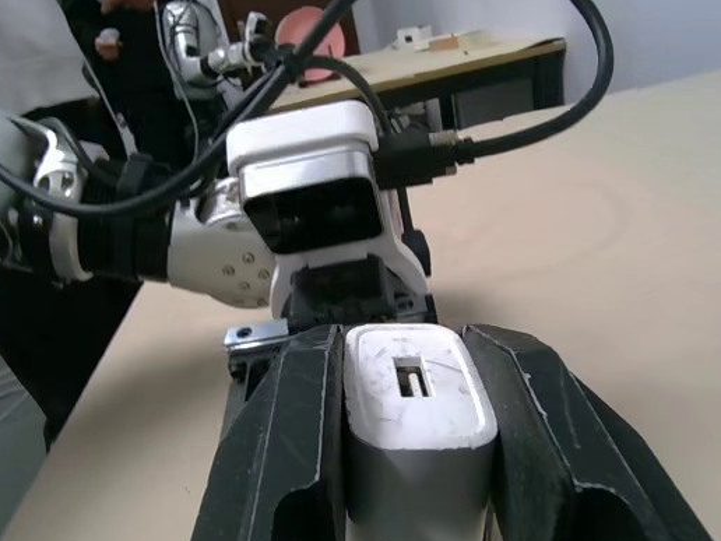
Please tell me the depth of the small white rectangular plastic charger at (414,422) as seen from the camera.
That's 7.5 cm.
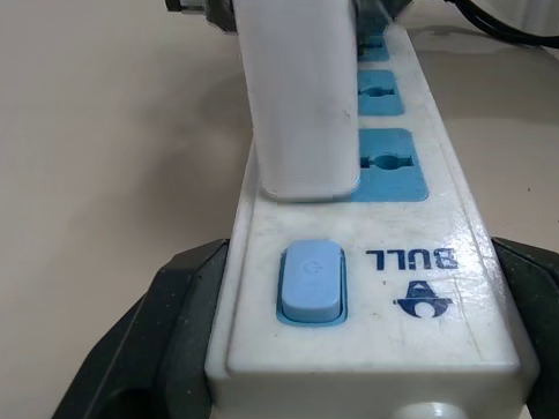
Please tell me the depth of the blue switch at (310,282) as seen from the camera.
That's 8.4 cm.
